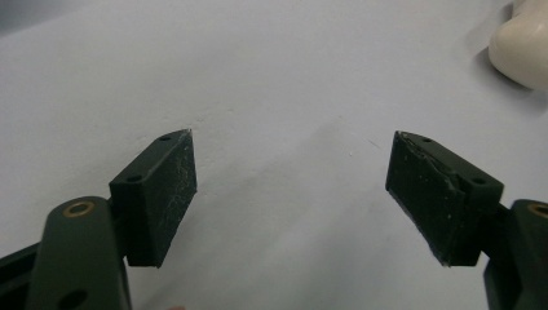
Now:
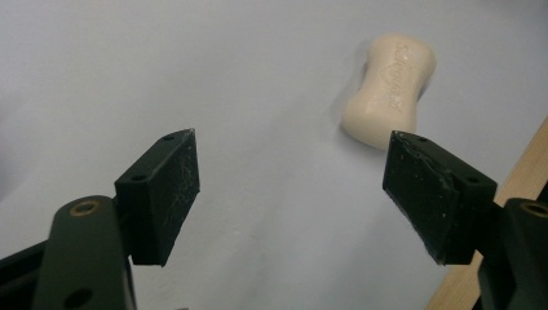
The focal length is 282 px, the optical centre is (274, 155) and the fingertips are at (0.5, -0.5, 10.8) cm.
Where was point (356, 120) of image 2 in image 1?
[512, 46]
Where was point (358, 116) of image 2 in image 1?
[521, 38]
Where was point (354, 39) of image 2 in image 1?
out of view
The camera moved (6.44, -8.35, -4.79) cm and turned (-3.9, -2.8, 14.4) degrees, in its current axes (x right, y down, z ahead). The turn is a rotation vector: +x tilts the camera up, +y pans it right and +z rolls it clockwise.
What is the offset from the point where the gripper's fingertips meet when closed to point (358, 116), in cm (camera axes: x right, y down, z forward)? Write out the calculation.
Match in image 1: (521, 38)
Lens distortion: small
With the camera's turn undone = (521, 38) rotated by (3.9, 2.8, -14.4) degrees = (514, -56)
Shift in y = -56 - 116 = -172 px
Pixels from centre = -56 - 155 = -211 px
Depth = (focal length * move down - pixels from centre * move ahead) / shift = (282 * (-8.35) - (-211) * (-4.79)) / (-172) = (-2354.7 - 1010.69) / (-172) = -3365.39 / (-172) = 19.6 cm
Right of the camera = (x - centre x) * depth / focal length = (358 - 274) * 19.6 / 282 = 5.8 cm
Down from the camera = (y - centre y) * depth / focal length = (116 - 155) * 19.6 / 282 = -2.7 cm
Offset = (right, down, depth) - fingertips = (5.8, -2.7, 19.6) - (0.5, -0.5, 10.8) = (5.3, -2.2, 8.8) cm
Between the fingers? no
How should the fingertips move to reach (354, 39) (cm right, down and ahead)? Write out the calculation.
Match in image 1: out of view, so can't triangulate
Estimated depth ≈ 24.0 cm
Right of the camera ≈ 6.9 cm
Down from the camera ≈ -10.0 cm
Offset = (right, down, depth) - fingertips = (6.9, -10.0, 24.0) - (0.5, -0.5, 10.8) = (6.4, -9.5, 13.2) cm
Between the fingers? no
